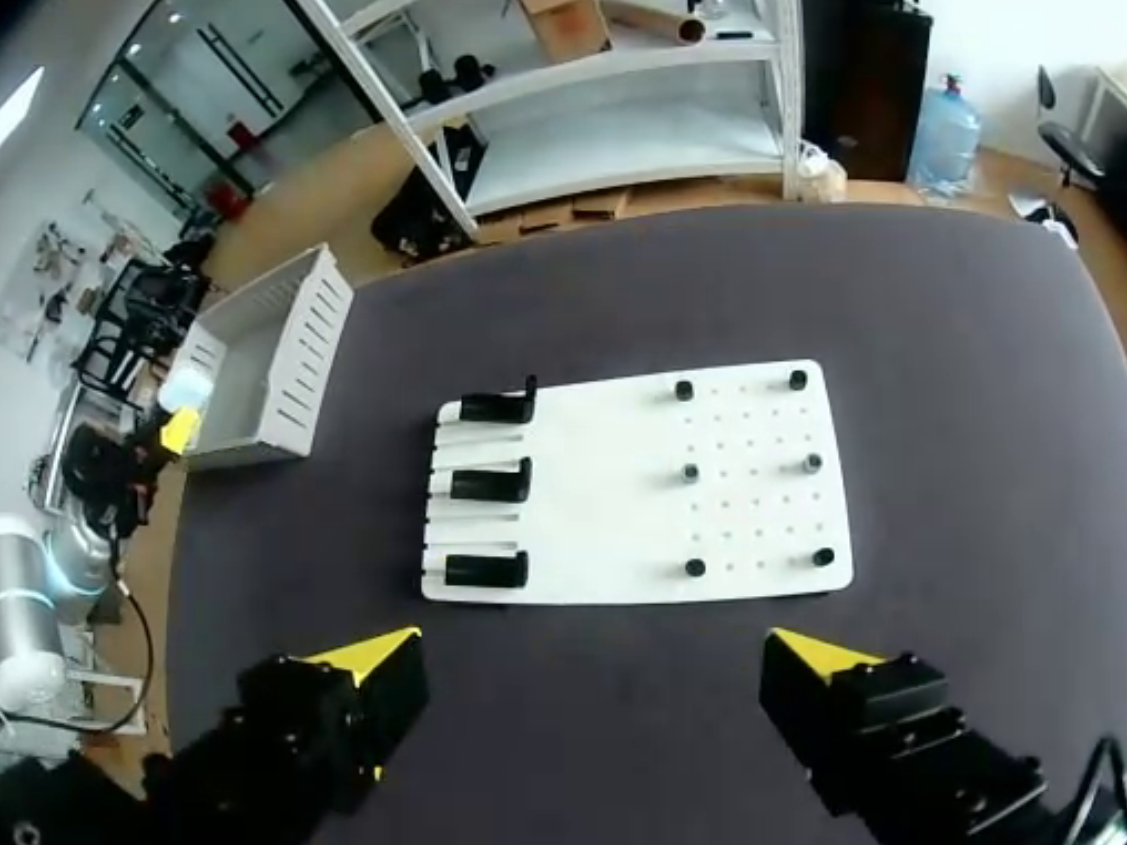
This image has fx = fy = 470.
Edge to edge, how wide is the board near (x=635, y=480)? Answer in centimeters. Tell me briefly. Answer: 15.9 centimeters, roughly.
